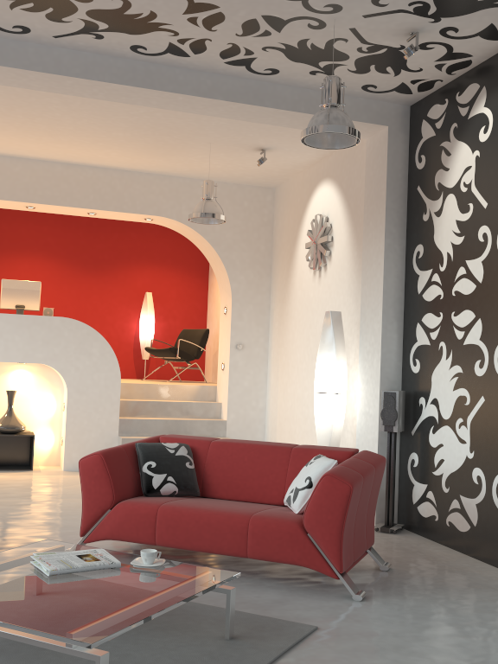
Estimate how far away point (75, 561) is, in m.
3.57
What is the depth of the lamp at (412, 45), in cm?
507.7
